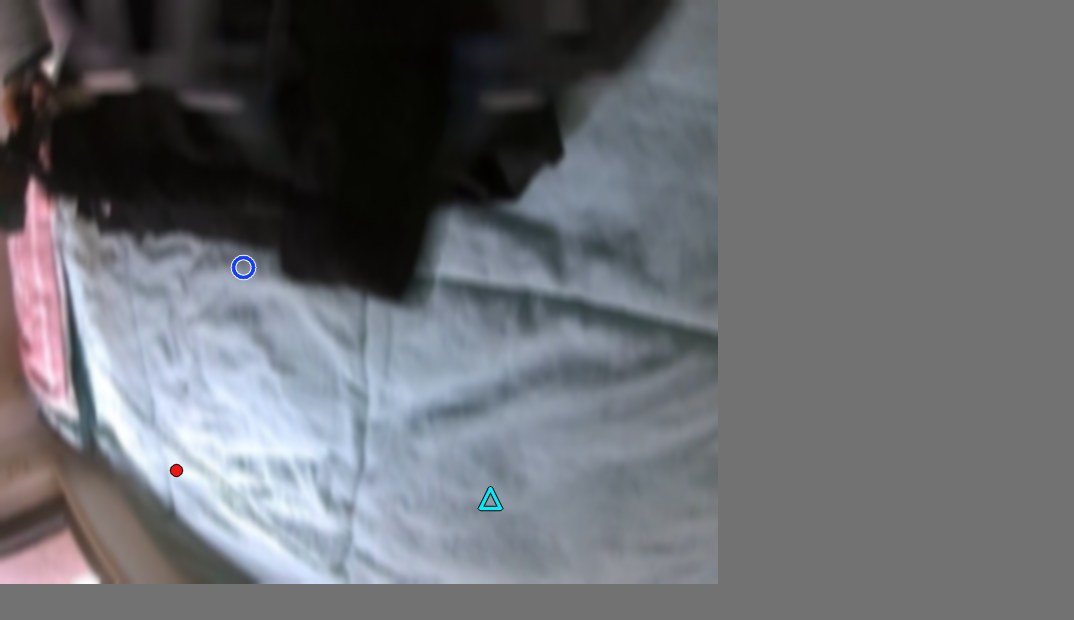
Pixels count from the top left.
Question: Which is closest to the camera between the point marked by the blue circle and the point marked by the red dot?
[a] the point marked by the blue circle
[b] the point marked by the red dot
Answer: a

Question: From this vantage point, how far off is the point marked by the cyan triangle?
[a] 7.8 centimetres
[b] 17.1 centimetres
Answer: b

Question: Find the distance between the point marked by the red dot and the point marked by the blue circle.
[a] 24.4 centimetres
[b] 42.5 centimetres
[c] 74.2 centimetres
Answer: b

